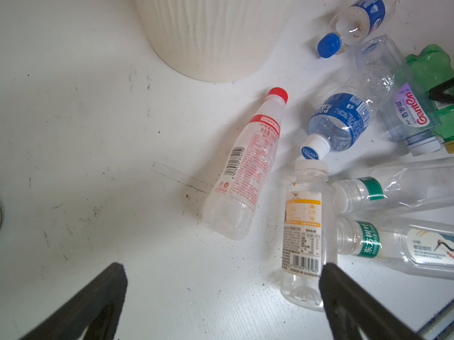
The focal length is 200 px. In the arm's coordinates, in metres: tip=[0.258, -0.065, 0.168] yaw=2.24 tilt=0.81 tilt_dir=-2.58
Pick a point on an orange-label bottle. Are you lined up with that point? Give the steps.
Orange-label bottle: pixel (302, 230)
Spot straight below the gripper: (206, 252)
Gap right in the picture: about 0.101 m
Gap up in the picture: about 0.022 m
Picture right, in the arm's axes = (cos(yaw), sin(yaw)) = (cos(2.24), sin(2.24)) = (-0.620, 0.784)
Picture up, in the arm's axes = (-sin(yaw), cos(yaw)) = (-0.784, -0.620)
Move = gap right * picture right + gap up * picture up = 0.101 * (-0.620, 0.784) + 0.022 * (-0.784, -0.620) = (-0.080, 0.066) m
Goal = tip + move = (0.258, -0.065) + (-0.080, 0.066) = (0.178, 0.001) m
Distance to move = sqrt((-0.080)^2 + 0.066^2) = 0.104 m
Lined up (within 0.02 m)? 0.104 >= 0.02, so no
